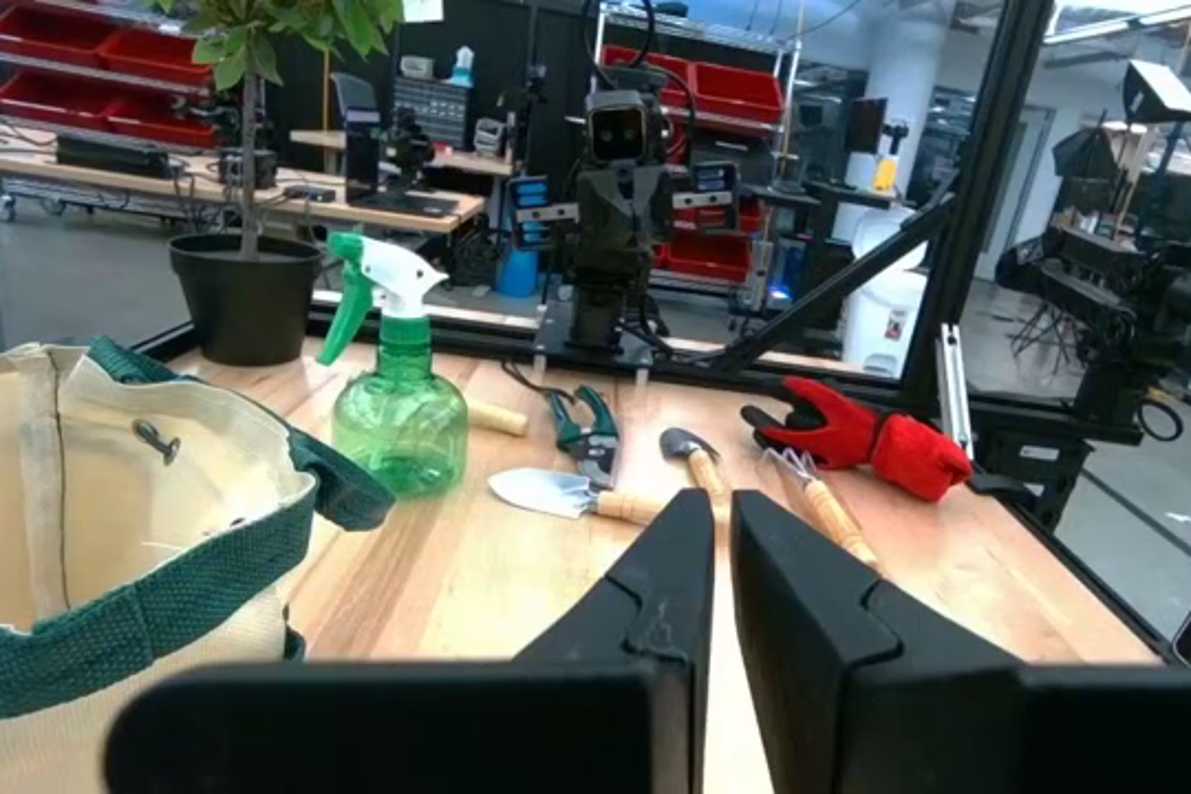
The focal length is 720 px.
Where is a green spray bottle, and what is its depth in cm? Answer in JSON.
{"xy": [400, 409], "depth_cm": 45.3}
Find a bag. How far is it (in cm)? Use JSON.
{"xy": [140, 488], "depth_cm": 25.9}
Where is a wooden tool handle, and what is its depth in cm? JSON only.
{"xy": [620, 506], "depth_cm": 48.3}
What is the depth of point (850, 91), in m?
4.558
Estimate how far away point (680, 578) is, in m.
0.075
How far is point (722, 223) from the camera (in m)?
0.596
